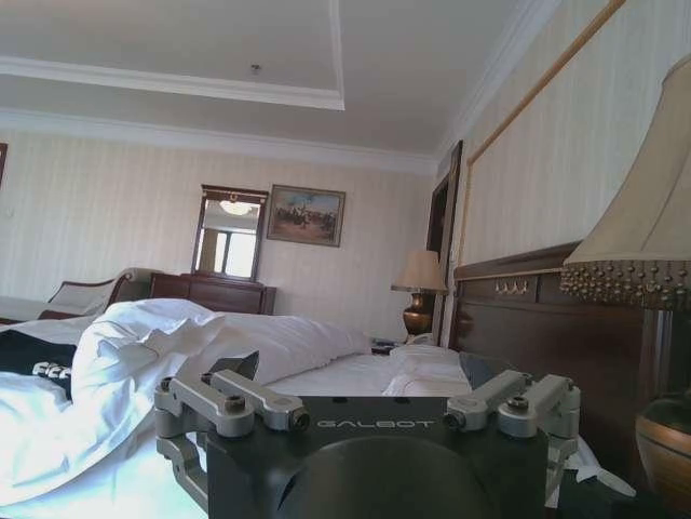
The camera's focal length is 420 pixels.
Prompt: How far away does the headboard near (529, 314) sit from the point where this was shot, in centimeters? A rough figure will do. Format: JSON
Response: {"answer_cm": 156}

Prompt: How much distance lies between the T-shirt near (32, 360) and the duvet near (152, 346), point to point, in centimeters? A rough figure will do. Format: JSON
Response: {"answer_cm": 50}

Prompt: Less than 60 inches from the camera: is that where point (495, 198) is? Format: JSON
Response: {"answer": false}

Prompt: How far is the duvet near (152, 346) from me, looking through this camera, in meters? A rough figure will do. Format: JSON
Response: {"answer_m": 1.00}

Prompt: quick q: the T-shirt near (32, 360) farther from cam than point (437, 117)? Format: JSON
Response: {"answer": false}

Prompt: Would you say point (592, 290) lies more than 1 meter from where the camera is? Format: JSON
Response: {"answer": false}

